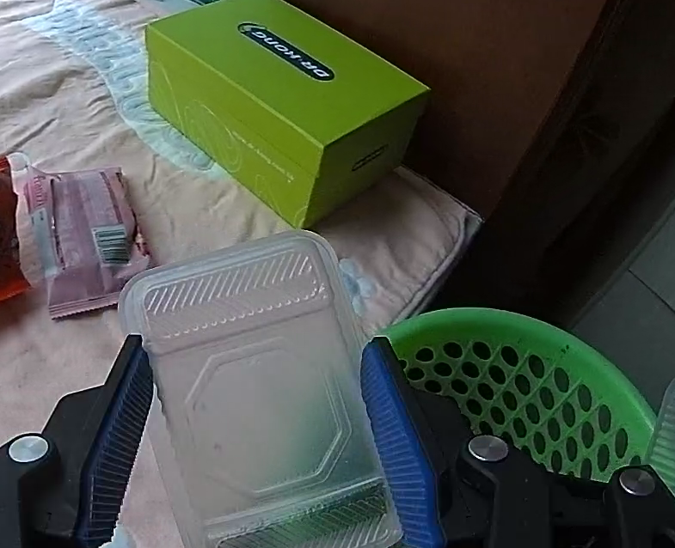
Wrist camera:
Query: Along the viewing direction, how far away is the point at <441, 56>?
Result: It's 424 mm away.
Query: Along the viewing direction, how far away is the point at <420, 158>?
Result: It's 491 mm away.
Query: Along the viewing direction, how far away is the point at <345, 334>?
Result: It's 135 mm away.
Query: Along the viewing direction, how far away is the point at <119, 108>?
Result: It's 442 mm away.
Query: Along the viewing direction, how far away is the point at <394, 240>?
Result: It's 425 mm away.
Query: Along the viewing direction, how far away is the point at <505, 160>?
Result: It's 447 mm away.
